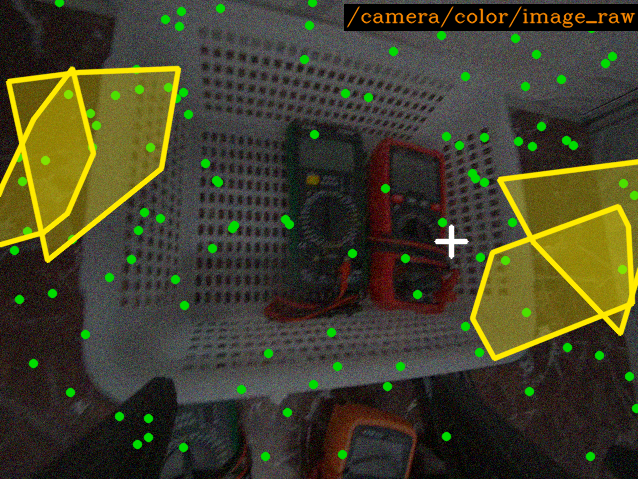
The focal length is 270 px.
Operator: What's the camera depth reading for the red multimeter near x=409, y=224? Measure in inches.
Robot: Looks like 11.1 inches.
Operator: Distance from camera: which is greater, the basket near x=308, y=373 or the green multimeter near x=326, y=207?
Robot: Looks like the green multimeter.
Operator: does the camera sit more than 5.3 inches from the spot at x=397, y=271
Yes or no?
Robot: Yes.
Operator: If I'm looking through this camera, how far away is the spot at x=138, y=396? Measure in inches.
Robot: Looks like 3.1 inches.
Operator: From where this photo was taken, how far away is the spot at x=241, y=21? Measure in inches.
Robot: Its depth is about 8.4 inches.
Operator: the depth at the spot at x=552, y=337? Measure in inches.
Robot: Maybe 16.1 inches.
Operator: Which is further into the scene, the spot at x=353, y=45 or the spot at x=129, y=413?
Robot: It would be the spot at x=353, y=45.
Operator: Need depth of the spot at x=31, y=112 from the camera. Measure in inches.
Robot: 9.2 inches, roughly.
